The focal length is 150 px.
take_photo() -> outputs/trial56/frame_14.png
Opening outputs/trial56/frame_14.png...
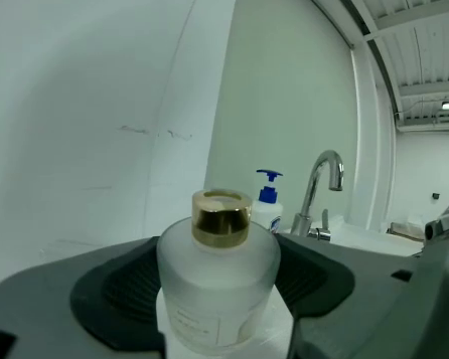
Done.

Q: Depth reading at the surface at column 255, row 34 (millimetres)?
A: 450 millimeters.
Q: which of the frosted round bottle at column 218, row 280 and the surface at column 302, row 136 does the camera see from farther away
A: The surface at column 302, row 136.
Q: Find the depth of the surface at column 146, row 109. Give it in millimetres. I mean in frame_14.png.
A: 206 millimeters.
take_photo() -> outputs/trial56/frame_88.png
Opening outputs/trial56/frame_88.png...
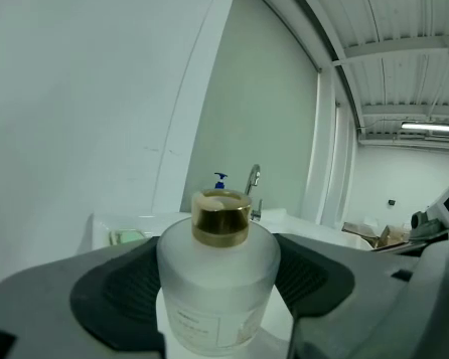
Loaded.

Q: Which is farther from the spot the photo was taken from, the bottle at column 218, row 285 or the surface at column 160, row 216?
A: The surface at column 160, row 216.
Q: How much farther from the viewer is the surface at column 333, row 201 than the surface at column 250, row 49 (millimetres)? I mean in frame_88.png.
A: 1550 millimeters.
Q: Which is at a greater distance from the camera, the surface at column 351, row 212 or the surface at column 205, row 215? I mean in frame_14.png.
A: The surface at column 351, row 212.
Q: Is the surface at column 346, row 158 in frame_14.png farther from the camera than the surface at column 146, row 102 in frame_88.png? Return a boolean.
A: True
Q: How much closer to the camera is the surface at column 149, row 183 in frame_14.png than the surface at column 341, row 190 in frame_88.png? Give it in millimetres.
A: 2029 millimeters.
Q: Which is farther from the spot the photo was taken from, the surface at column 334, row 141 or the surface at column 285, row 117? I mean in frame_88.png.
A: The surface at column 334, row 141.
